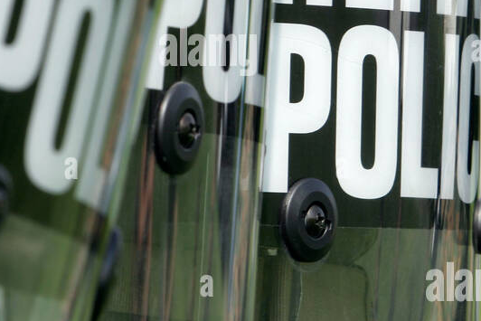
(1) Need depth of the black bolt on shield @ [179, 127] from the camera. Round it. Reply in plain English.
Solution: It's roughly 1.2m from the lens.
